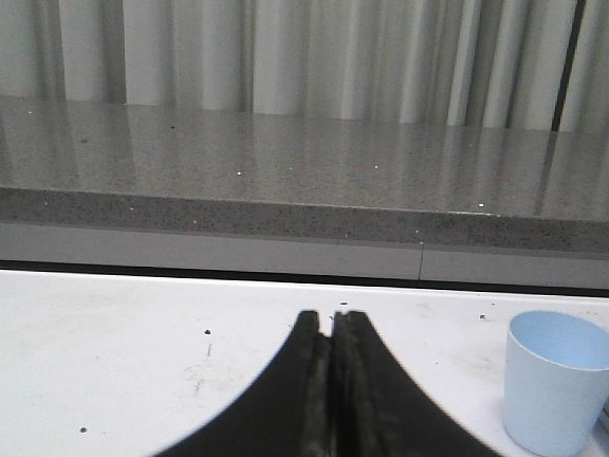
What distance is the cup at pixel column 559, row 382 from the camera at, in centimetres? approximately 33.7 centimetres
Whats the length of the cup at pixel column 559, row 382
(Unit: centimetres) approximately 10.3 centimetres
